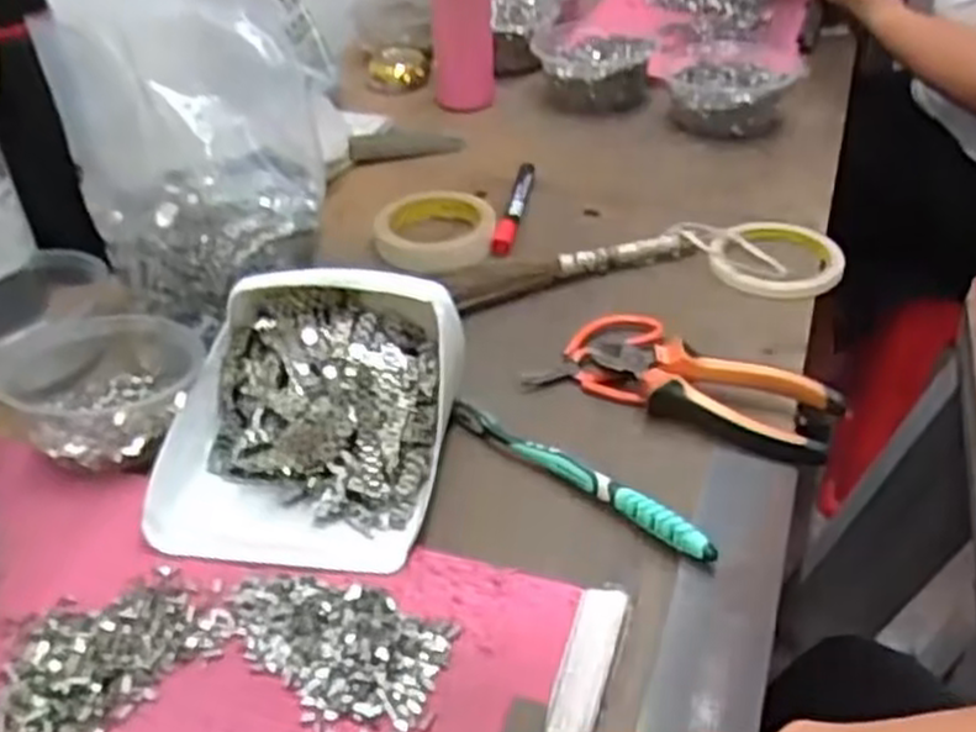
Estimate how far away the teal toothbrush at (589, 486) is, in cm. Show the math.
Edges: (454, 404), (717, 557)
Real size parallel to the image plane ~ 17.0 cm
Size in the image = sqrt((717 - 454)**2 + (557 - 404)**2) = 304 px
Focal length ~ 930 px
Depth = focal length * real size / size in the image = 930 * 17.0 / 304 = 52.0 cm
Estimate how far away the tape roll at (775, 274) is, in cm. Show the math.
Edges: (705, 253), (844, 267)
Real size parallel to the image plane ~ 10.7 cm
Size in the image = sqrt((844 - 705)**2 + (267 - 253)**2) = 140 px
Depth = focal length * real size / size in the image = 930 * 10.7 / 140 = 71.1 cm
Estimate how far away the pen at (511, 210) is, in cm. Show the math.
Edges: (529, 163), (497, 257)
Real size parallel to the image plane ~ 8.5 cm
Size in the image = sqrt((529 - 497)**2 + (257 - 163)**2) = 99 px
Depth = focal length * real size / size in the image = 930 * 8.5 / 99 = 79.8 cm
